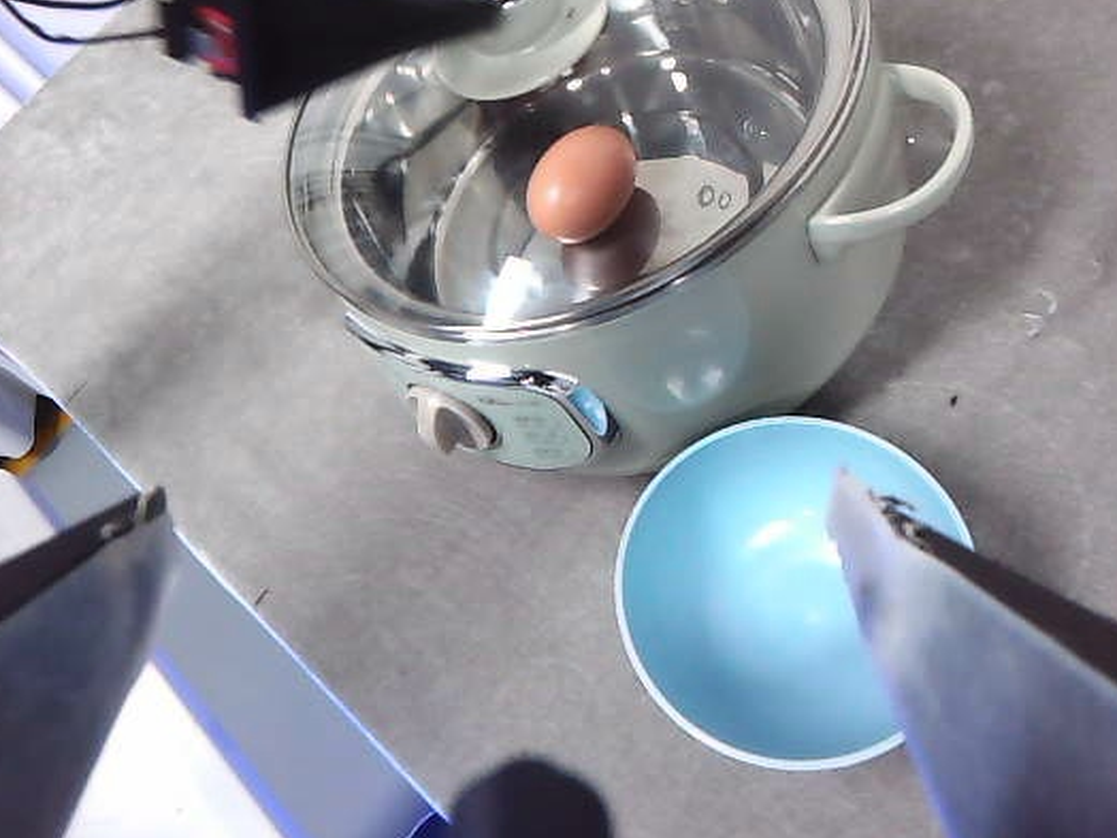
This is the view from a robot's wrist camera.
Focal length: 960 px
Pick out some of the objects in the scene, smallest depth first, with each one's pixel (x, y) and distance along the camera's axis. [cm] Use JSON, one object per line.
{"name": "light blue bowl", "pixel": [736, 615], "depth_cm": 37.1}
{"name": "brown egg", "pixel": [583, 182], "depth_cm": 41.7}

